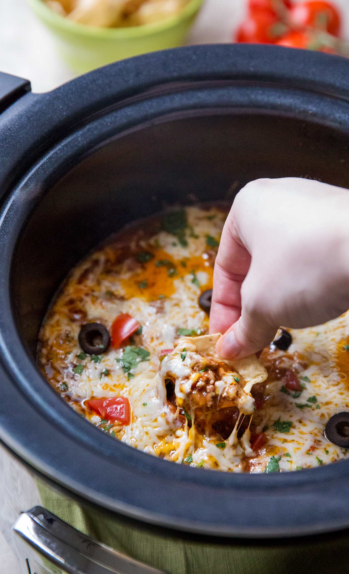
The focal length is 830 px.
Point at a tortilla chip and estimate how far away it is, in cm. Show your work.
Location: (238, 365)
Edges: (181, 337), (265, 379)
Span in pixels = sqrt((265 - 181)^2 + (379 - 337)^2) = 94 px
Physical span ≈ 5.3 cm
Depth = focal length * physical span / span in pixels = 830 * 5.3 / 94 = 46.8 cm
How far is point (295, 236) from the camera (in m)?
0.385
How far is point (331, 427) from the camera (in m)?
0.470
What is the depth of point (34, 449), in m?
0.380
